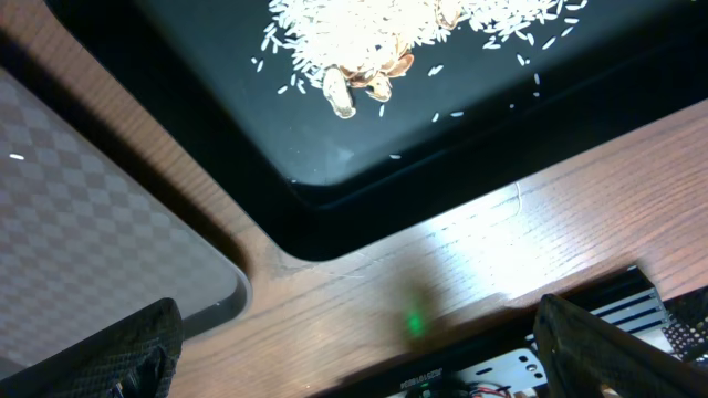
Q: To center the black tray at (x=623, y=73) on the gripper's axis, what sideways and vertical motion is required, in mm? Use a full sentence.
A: Relative to where the gripper currently aims, the black tray lies 139 mm to the right and 53 mm up.
